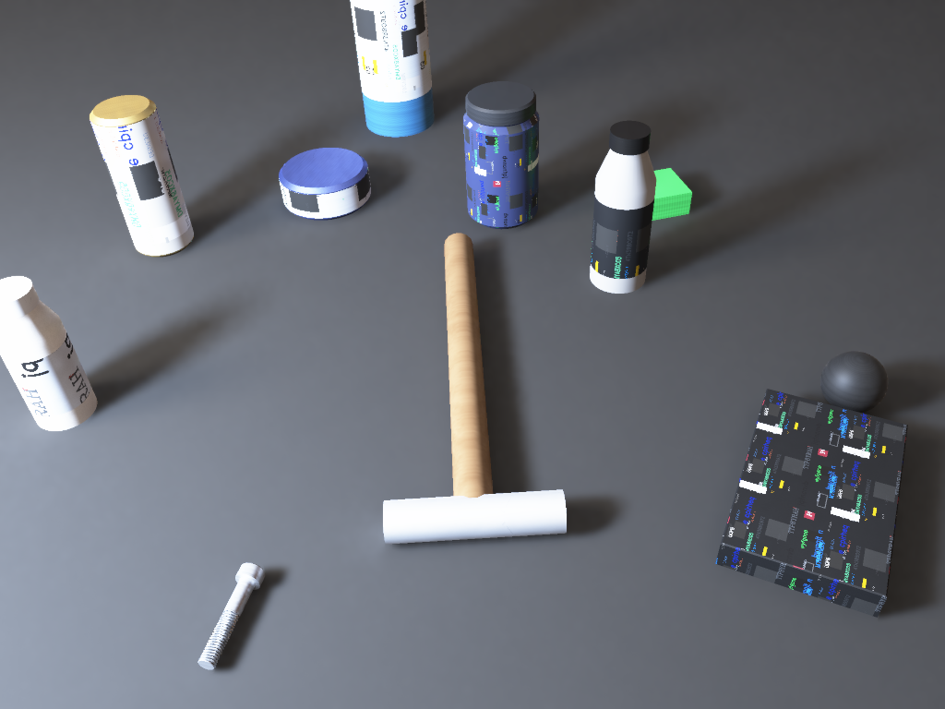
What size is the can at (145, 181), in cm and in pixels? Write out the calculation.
Actual size: about 14.0 cm
Edges: (117, 96), (170, 255)
Size in the image = sqrt((170 - 117)^2 + (255 - 96)^2) = 168 px
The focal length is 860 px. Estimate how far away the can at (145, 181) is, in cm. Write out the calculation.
Depth = focal length * actual size / size in the image = 860 * 14.0 / 168 = 71.7 cm
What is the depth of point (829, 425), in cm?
56.6
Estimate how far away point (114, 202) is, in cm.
85.7
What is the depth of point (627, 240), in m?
0.68
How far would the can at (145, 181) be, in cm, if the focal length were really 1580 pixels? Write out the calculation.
Depth = focal length * actual size / size in the image = 1580 * 14.0 / 168 = 131.7 cm
